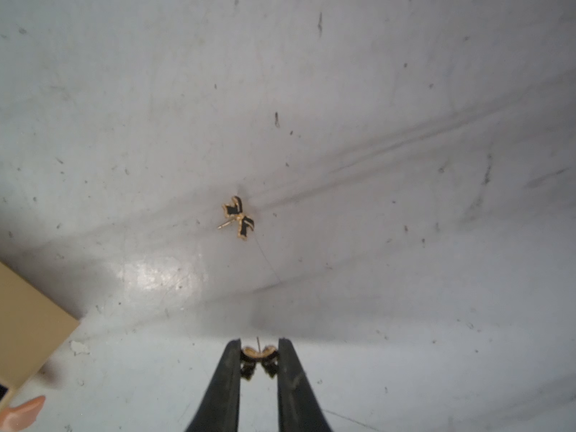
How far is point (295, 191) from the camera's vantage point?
0.308 ft

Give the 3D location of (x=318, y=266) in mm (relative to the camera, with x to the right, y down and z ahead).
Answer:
(12, 19, 102)

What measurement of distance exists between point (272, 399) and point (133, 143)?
0.120m

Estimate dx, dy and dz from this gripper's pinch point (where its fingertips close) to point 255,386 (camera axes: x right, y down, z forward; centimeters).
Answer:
(-0.5, 2.3, 1.7)

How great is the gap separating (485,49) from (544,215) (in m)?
0.065

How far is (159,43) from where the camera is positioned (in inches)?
3.05

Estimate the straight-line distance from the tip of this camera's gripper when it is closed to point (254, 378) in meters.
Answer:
0.026

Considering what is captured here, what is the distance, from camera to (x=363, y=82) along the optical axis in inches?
3.48

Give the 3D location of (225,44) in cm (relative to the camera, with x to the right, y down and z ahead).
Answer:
(-2.2, -5.4, 8.0)

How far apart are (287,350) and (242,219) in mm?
47

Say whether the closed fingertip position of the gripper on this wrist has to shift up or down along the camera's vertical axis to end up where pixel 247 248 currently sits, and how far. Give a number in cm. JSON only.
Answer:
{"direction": "up", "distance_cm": 3.8}

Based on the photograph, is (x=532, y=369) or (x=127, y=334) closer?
(x=127, y=334)

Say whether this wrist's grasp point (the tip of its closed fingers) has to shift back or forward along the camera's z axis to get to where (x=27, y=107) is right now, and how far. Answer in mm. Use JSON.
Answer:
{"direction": "back", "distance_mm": 19}

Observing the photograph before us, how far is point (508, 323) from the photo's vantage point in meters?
0.117

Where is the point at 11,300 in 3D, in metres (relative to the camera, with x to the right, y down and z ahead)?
(-0.106, 0.030, 0.081)

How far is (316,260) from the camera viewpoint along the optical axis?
0.332ft

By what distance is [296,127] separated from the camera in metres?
0.089

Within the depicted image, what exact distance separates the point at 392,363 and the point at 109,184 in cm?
14.0

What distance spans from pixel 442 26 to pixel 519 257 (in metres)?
0.089

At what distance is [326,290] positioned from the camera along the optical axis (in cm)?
10.5

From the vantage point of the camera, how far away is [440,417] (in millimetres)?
126

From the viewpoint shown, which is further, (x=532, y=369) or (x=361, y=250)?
(x=532, y=369)

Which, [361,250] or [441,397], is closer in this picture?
[361,250]

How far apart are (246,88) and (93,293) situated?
0.327ft

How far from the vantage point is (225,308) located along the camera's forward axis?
0.334ft
